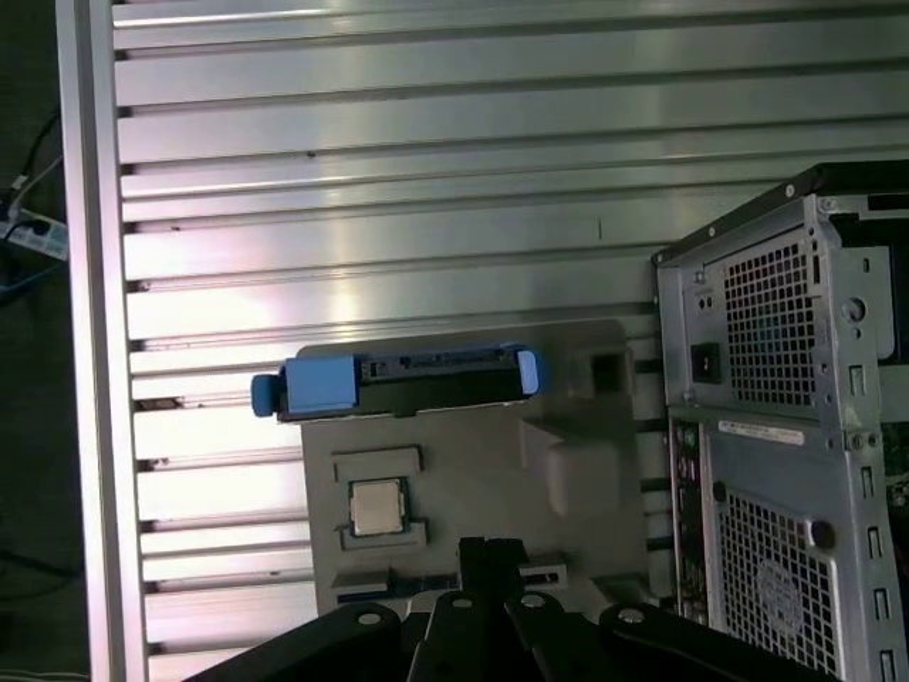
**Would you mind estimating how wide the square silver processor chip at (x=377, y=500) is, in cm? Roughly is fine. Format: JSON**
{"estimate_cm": 3}

